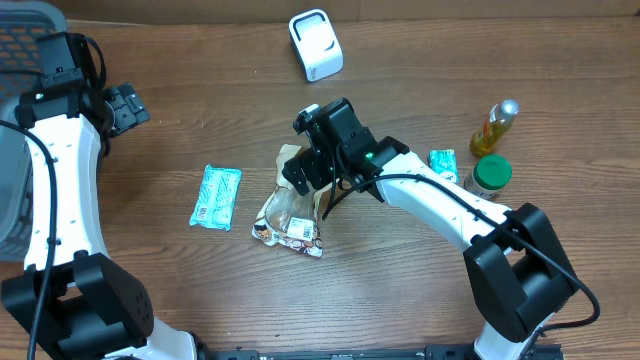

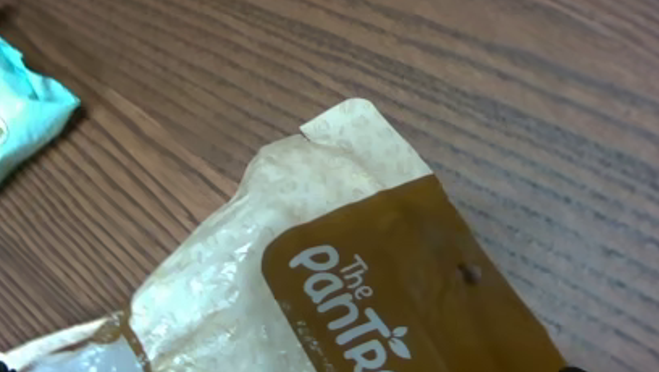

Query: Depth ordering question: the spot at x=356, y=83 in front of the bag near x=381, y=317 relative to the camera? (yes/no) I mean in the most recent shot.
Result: No.
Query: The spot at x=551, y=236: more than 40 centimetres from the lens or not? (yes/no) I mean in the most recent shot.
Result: No.
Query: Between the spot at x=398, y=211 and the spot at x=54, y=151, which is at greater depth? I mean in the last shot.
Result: The spot at x=54, y=151.
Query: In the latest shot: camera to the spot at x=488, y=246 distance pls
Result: Approx. 17.9 centimetres.
